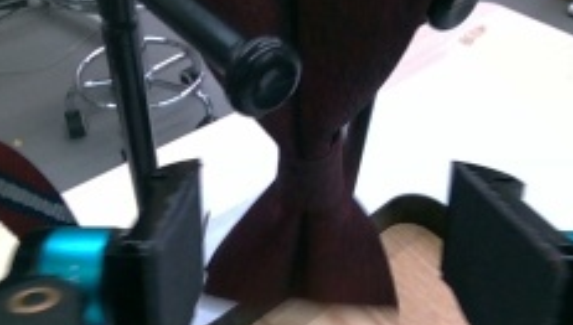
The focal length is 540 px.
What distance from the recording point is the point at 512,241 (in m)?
0.08

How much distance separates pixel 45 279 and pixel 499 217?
0.215 ft

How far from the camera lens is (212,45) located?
0.08 metres

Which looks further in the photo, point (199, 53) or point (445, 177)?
point (445, 177)

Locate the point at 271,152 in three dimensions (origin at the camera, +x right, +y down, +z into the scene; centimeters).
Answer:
(-1.0, -0.6, 35.3)

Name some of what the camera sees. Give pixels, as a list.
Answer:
- dark red tie (306, 78)

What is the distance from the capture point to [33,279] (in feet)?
0.22

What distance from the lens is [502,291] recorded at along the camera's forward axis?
3.22 inches

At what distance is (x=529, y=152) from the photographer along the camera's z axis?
13.90 inches

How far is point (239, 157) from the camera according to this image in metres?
0.35

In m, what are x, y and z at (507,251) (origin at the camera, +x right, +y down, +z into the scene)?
(0.033, 0.013, 0.081)

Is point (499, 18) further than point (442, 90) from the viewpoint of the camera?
Yes

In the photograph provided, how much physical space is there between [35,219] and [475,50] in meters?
0.45

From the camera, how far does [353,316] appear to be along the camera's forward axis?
0.25 metres

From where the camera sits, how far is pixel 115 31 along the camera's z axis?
0.11 m

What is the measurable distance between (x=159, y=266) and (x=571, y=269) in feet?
0.17

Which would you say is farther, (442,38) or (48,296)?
(442,38)
